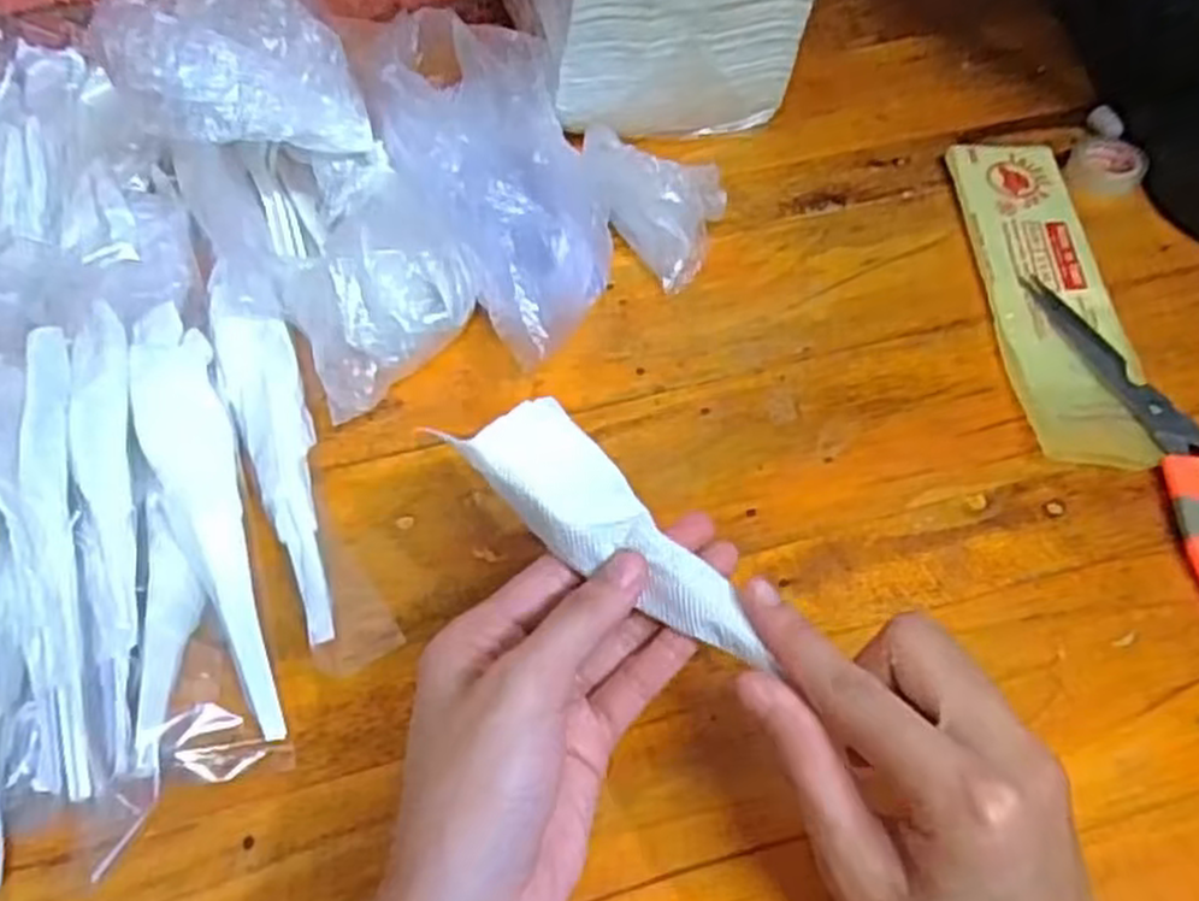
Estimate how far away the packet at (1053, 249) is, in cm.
44.6
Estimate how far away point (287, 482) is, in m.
0.359
